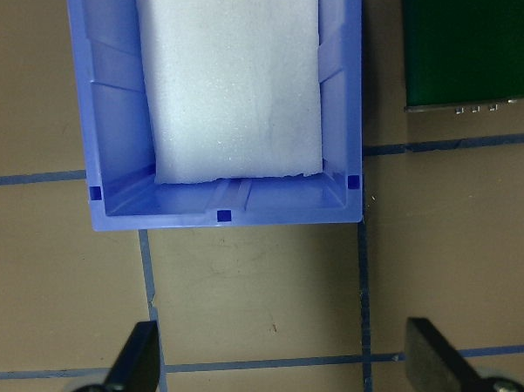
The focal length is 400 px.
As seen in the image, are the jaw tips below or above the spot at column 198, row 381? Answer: above
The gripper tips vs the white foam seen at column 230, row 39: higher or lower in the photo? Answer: lower
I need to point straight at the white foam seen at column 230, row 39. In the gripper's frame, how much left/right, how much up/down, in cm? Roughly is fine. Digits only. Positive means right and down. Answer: (-3, -17)
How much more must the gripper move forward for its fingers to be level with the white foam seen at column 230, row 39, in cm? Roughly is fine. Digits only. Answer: 24
